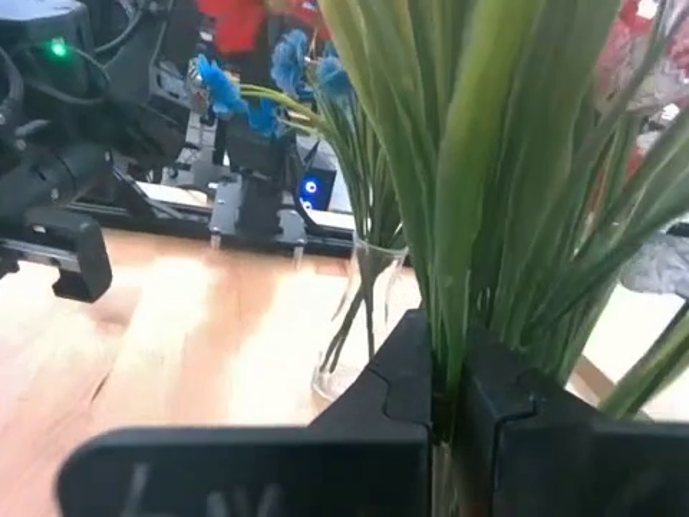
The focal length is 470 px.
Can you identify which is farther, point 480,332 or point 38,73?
point 38,73

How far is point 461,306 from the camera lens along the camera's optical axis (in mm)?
90

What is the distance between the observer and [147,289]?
0.489m

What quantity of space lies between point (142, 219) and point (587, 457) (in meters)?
0.625

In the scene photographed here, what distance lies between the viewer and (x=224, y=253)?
597mm

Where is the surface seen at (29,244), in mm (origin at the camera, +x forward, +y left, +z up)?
(279, 176, 8)

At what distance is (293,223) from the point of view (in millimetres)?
650

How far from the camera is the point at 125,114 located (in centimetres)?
36.1

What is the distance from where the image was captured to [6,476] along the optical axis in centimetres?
28.2

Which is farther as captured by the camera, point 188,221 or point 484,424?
point 188,221

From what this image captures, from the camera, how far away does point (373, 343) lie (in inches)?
15.26

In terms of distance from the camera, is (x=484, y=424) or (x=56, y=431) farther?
(x=56, y=431)

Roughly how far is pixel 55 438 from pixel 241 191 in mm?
374

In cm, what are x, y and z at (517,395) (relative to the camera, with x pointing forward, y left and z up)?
(6.5, -2.5, -2.0)

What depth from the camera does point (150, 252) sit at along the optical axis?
1.835ft

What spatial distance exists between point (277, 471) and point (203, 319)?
1.465 ft

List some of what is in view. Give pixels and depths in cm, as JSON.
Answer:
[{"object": "green stems", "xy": [451, 323], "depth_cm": 9.1}]

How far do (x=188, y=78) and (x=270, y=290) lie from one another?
236 mm
